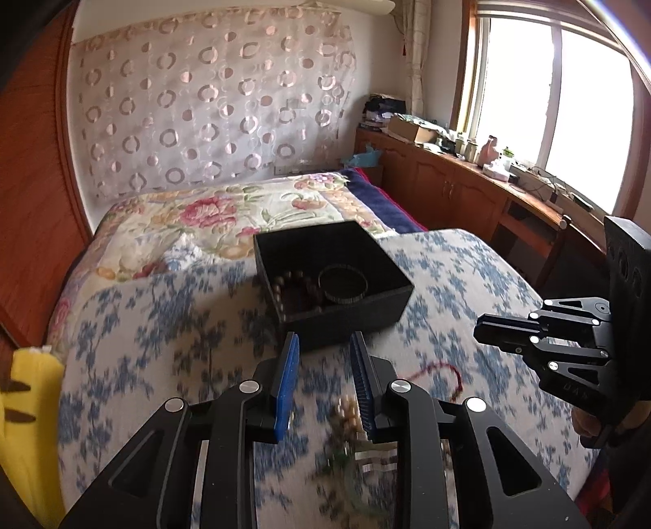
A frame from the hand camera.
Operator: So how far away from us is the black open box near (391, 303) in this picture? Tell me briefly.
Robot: It's 22.2 cm away.
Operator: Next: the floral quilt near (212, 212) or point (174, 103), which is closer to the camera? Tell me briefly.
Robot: Going with the floral quilt near (212, 212).
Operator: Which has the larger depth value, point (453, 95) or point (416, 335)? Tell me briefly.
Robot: Farther: point (453, 95)
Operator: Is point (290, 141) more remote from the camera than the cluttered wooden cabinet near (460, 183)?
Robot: Yes.
